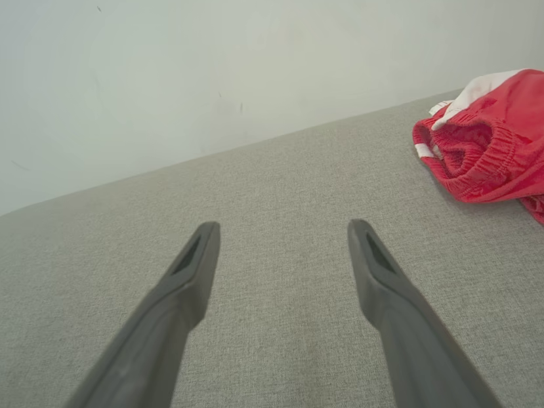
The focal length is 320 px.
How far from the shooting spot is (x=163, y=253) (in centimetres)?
30.9

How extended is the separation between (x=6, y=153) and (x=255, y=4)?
65.2cm

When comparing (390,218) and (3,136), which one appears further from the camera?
(3,136)

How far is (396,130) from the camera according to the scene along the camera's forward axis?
1.228 ft

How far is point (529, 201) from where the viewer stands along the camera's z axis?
22.5cm

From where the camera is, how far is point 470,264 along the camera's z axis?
207 mm

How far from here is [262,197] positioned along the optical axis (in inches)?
13.14

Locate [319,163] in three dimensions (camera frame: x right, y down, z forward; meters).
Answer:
(0.054, -0.046, 0.359)

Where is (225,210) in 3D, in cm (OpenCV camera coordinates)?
(-4.7, 0.7, 33.4)

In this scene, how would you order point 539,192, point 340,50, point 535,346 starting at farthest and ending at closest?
point 340,50, point 539,192, point 535,346

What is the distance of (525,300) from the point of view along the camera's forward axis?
178 millimetres

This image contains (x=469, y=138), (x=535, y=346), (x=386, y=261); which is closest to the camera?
(x=386, y=261)

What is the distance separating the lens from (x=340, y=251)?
0.247m

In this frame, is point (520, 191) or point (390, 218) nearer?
point (520, 191)

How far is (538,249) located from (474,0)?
0.532 metres

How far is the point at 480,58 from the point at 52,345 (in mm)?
758

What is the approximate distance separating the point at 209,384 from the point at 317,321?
0.081 m

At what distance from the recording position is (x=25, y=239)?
432mm

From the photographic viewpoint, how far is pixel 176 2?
575mm

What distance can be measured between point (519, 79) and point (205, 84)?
52.8 cm

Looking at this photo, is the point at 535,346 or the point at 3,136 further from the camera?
the point at 3,136

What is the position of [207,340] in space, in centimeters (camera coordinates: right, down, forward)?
(-4.5, 9.6, 22.5)

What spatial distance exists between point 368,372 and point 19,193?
3.105ft
